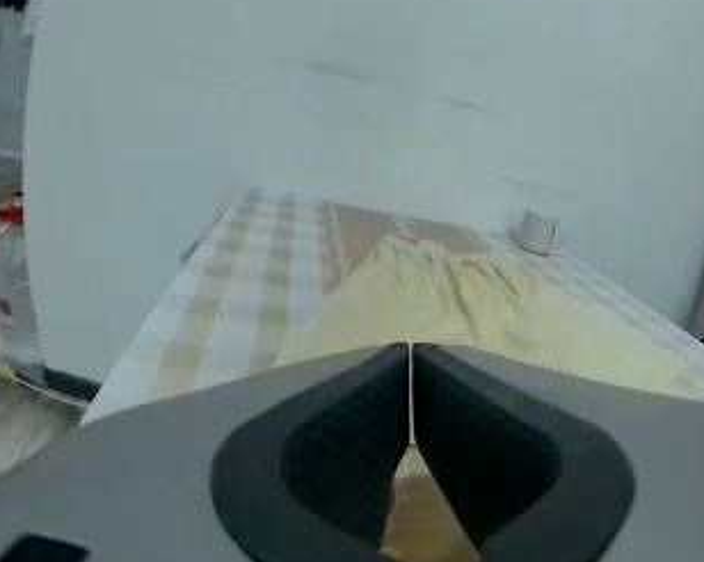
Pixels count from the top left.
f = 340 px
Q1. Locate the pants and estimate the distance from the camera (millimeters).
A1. (451,295), 463 millimeters

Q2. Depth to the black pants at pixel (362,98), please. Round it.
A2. This photo doesn't show any black pants.

